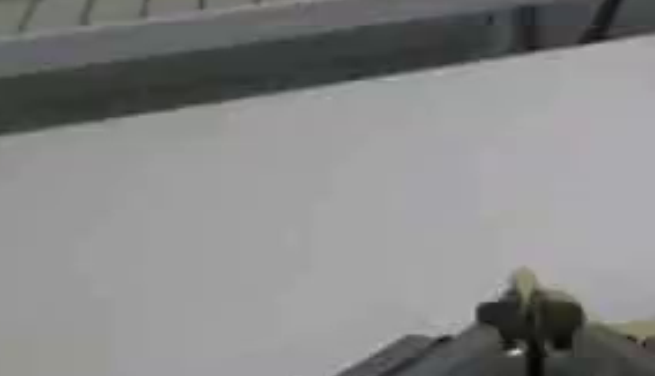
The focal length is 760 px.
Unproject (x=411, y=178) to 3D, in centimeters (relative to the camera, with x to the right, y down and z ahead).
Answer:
(4.2, -0.5, 37.6)

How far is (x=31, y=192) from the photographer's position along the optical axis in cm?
40.9

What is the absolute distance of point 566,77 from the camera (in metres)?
0.452

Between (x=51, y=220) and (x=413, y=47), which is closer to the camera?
(x=51, y=220)

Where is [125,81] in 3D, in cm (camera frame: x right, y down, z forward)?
(-28.3, -15.6, 117.0)

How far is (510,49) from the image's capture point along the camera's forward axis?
48.23 inches

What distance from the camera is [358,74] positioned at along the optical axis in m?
1.216

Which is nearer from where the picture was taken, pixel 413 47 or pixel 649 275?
pixel 649 275

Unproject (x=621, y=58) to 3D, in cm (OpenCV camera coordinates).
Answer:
(19.0, -8.3, 46.6)

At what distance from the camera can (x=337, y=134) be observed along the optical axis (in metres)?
0.423

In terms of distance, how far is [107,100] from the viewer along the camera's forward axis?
117.5 centimetres

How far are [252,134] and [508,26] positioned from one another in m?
0.878

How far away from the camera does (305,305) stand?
30.8cm

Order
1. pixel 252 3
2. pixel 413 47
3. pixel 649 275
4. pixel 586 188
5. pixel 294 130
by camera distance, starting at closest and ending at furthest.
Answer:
pixel 649 275, pixel 586 188, pixel 294 130, pixel 252 3, pixel 413 47

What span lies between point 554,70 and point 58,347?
313 millimetres

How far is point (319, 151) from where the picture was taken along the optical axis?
410mm

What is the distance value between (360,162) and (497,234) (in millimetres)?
93

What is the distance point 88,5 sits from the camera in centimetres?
87.5

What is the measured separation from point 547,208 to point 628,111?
0.356 feet

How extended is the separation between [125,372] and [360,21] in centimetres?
60.1

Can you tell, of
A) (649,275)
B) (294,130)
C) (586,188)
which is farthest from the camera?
(294,130)

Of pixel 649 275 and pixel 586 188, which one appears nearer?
pixel 649 275

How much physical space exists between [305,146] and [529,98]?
0.441 ft
